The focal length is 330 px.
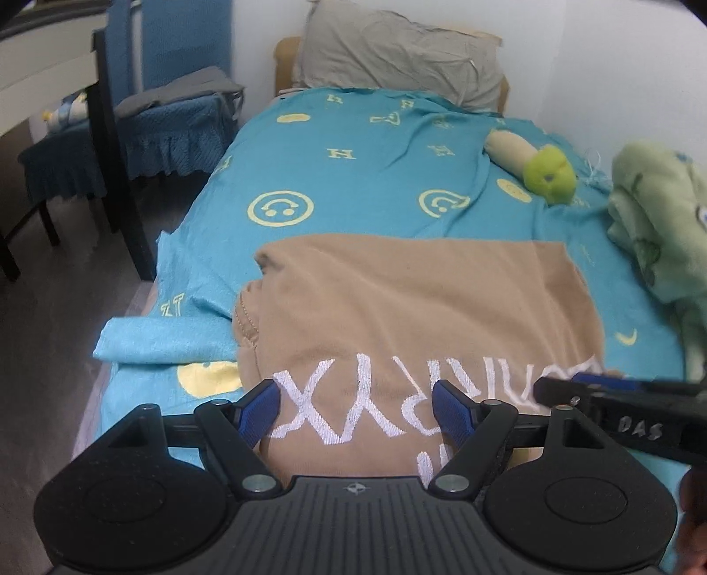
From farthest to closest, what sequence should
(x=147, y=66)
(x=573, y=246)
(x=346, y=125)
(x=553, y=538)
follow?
(x=147, y=66)
(x=346, y=125)
(x=573, y=246)
(x=553, y=538)

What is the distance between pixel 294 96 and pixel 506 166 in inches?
20.91

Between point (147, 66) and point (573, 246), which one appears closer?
point (573, 246)

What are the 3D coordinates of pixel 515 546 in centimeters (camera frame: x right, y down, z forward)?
(2.7, 4.0, 4.0)

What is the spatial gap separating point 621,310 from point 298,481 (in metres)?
0.46

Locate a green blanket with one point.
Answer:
(663, 221)

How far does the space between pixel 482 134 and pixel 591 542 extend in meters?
0.88

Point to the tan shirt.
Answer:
(424, 310)

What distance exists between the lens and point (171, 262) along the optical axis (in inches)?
11.01

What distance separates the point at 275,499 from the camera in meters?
0.05

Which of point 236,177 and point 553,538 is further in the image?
point 236,177

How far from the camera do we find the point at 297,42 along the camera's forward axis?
2.869ft

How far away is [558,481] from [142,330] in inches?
10.37

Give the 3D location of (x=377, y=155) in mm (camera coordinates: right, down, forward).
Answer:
(33, -252, 504)

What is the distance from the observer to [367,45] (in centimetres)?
78.4

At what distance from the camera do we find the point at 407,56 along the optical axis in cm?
80.4

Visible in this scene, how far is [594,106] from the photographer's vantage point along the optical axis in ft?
2.68

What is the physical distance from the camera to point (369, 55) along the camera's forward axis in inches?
31.53

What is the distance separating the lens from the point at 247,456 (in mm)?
69

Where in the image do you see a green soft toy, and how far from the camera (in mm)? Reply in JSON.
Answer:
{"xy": [548, 173], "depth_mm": 489}
